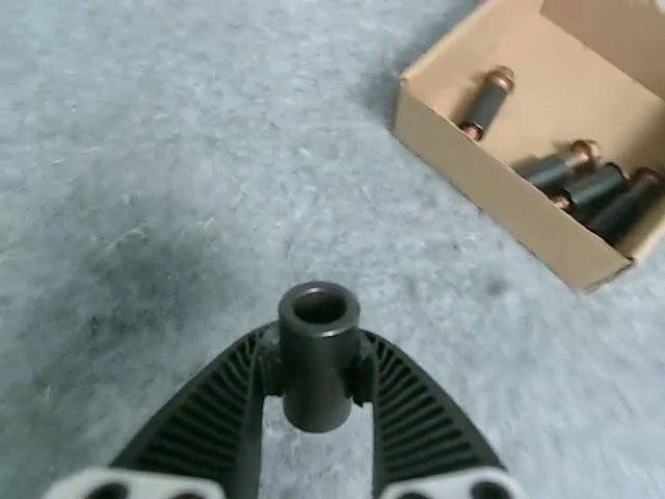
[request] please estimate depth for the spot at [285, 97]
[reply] It's about 309mm away.
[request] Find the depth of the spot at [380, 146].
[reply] 296mm, roughly.
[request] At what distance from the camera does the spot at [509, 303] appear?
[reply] Roughly 263mm from the viewpoint.
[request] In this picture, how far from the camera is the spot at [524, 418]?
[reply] About 241mm.
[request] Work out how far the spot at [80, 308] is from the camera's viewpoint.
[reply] It's roughly 258mm from the lens.
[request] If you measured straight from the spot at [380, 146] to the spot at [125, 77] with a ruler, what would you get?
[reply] The distance is about 176mm.
